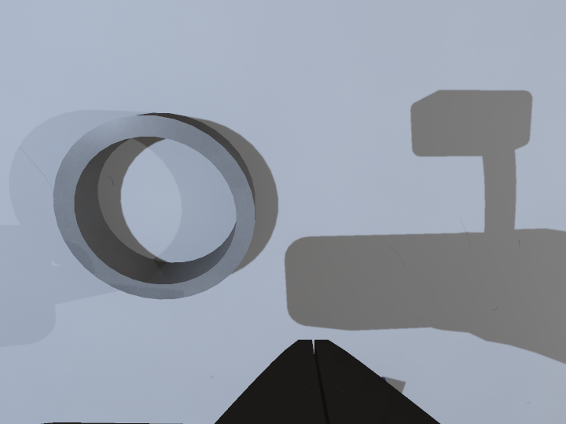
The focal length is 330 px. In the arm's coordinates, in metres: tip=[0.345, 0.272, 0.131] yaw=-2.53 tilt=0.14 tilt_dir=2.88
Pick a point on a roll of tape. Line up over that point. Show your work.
Roll of tape: pixel (113, 253)
Where the gripper would land: (294, 262)
Offset right in the image: about -0.098 m
Offset up in the image: about 0.016 m
Image right, in the arm's axes = (cos(yaw), sin(yaw)) = (cos(-2.53), sin(-2.53)) = (-0.819, -0.574)
Image up, in the arm's axes = (-sin(yaw), cos(yaw)) = (0.574, -0.819)
Move = offset right * image right + offset up * image up = -0.098 * (-0.819, -0.574) + 0.016 * (0.574, -0.819) = (0.089, 0.043) m
New position = tip + move = (0.345, 0.272) + (0.089, 0.043) = (0.434, 0.315) m
Length of the move = sqrt(0.089^2 + 0.043^2) = 0.099 m
Lined up before the move (within 0.02 m)? 0.099 >= 0.02, so no
